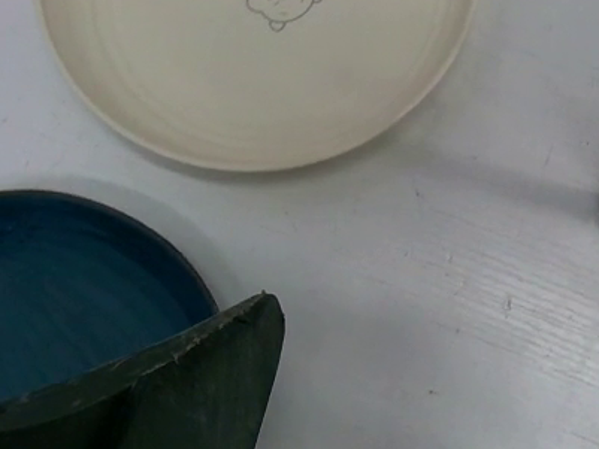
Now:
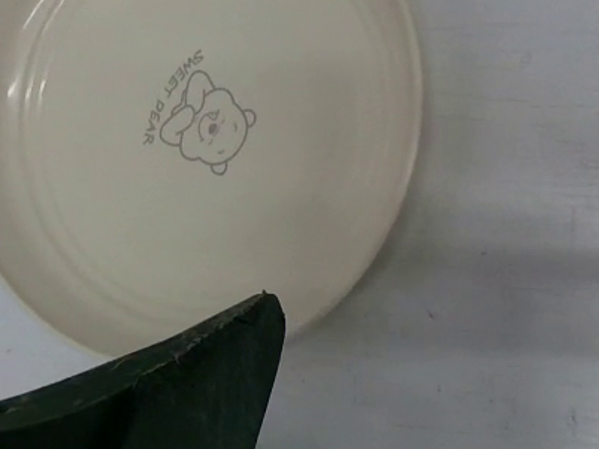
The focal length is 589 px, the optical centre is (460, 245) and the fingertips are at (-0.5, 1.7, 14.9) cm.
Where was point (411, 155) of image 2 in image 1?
[444, 64]
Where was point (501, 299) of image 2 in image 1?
[476, 199]
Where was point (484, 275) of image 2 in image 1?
[468, 176]
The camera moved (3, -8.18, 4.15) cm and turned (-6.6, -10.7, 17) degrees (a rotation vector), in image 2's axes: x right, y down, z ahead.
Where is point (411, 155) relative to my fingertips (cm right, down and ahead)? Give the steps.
In image 1: (444, 64)
Lens distortion: small
Without the rotation = (444, 64) rotated by (6.6, 10.7, -17) degrees = (489, -17)
Disparity in y = -17 - 155 = -172 px
Pixels from centre = -17 - 245 = -262 px
Depth = (focal length * move down - pixels from centre * move ahead) / disparity = (589 * (-8.18) - (-262) * 4.15) / (-172) = (-4818.02 - (-1087.3)) / (-172) = -3730.72 / (-172) = 21.7 cm
Right of the camera = (x - centre x) * depth / focal length = (411 - 460) * 21.7 / 589 = -1.8 cm
Down from the camera = (y - centre y) * depth / focal length = (155 - 245) * 21.7 / 589 = -3.3 cm
Offset = (right, down, depth) - fingertips = (-1.8, -3.3, 21.7) - (-0.5, 1.7, 14.9) = (-1.3, -5.0, 6.8) cm
Between the fingers? no
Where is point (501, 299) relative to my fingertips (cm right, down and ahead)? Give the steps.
In image 1: (476, 199)
Lens distortion: small
Without the rotation = (476, 199) rotated by (6.6, 10.7, -17) degrees = (562, 110)
Disparity in y = 110 - 299 = -189 px
Pixels from centre = 110 - 245 = -135 px
Depth = (focal length * move down - pixels from centre * move ahead) / disparity = (589 * (-8.18) - (-135) * 4.15) / (-189) = (-4818.02 - (-560.25)) / (-189) = -4257.77 / (-189) = 22.5 cm
Right of the camera = (x - centre x) * depth / focal length = (501 - 460) * 22.5 / 589 = 1.6 cm
Down from the camera = (y - centre y) * depth / focal length = (299 - 245) * 22.5 / 589 = 2.1 cm
Offset = (right, down, depth) - fingertips = (1.6, 2.1, 22.5) - (-0.5, 1.7, 14.9) = (2.1, 0.4, 7.6) cm
Between the fingers? no
